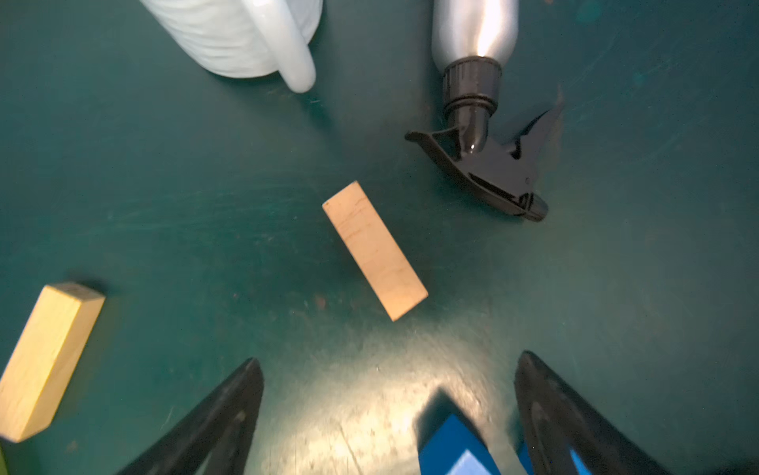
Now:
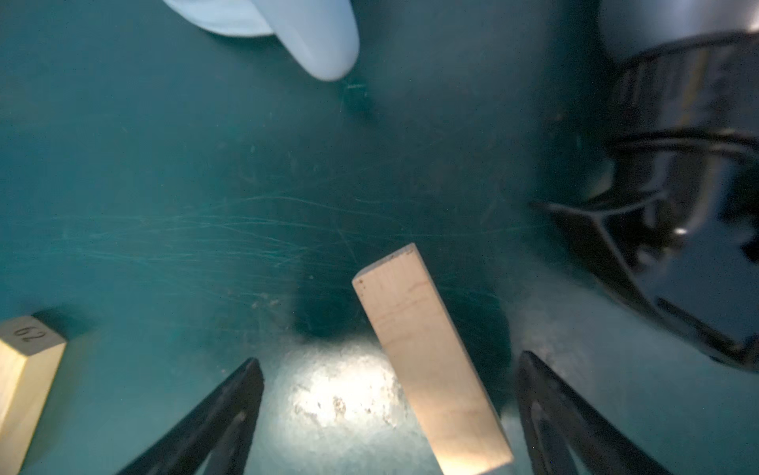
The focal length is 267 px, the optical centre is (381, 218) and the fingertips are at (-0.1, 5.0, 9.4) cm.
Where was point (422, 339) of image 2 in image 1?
[366, 231]
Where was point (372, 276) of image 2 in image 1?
[333, 199]
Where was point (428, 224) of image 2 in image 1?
[366, 174]
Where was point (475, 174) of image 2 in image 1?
[389, 142]
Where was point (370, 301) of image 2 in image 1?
[334, 213]
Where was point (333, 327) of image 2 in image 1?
[312, 248]
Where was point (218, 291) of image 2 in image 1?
[230, 238]
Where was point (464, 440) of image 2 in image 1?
[398, 289]
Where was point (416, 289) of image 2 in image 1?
[359, 202]
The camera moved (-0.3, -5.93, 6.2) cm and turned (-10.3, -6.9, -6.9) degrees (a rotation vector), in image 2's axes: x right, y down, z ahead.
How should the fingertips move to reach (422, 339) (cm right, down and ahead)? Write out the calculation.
Match in image 1: (366, 231)
Lens distortion: small
Without the rotation = (366, 231) rotated by (10.3, 6.9, 6.9) degrees = (400, 183)
Shift in y = 183 - 339 = -156 px
Pixels from centre = 183 - 218 = -35 px
Depth = (focal length * move down - pixels from centre * move ahead) / shift = (267 * (-5.93) - (-35) * 6.2) / (-156) = (-1583.31 - (-217)) / (-156) = -1366.31 / (-156) = 8.8 cm
Right of the camera ≈ 1.3 cm
Down from the camera ≈ 3.7 cm
From the fingertips = (right, down, depth) - fingertips = (1.3, 3.7, 8.8) - (-0.1, 5.0, 9.4) = (1.4, -1.3, -0.6) cm
Would the fingertips close on that exact spot? maybe
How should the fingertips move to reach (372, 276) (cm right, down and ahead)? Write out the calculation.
Match in image 1: (333, 199)
Lens distortion: small
Without the rotation = (333, 199) rotated by (10.3, 6.9, 6.9) degrees = (370, 146)
Shift in y = 146 - 276 = -130 px
Pixels from centre = 146 - 218 = -72 px
Depth = (focal length * move down - pixels from centre * move ahead) / shift = (267 * (-5.93) - (-72) * 6.2) / (-130) = (-1583.31 - (-446.4)) / (-130) = -1136.91 / (-130) = 8.7 cm
Right of the camera = (x - centre x) * depth / focal length = (372 - 381) * 8.7 / 267 = -0.3 cm
Down from the camera = (y - centre y) * depth / focal length = (276 - 218) * 8.7 / 267 = 1.9 cm
From the fingertips = (right, down, depth) - fingertips = (-0.3, 1.9, 8.7) - (-0.1, 5.0, 9.4) = (-0.2, -3.1, -0.7) cm
Would the fingertips close on that exact spot? no
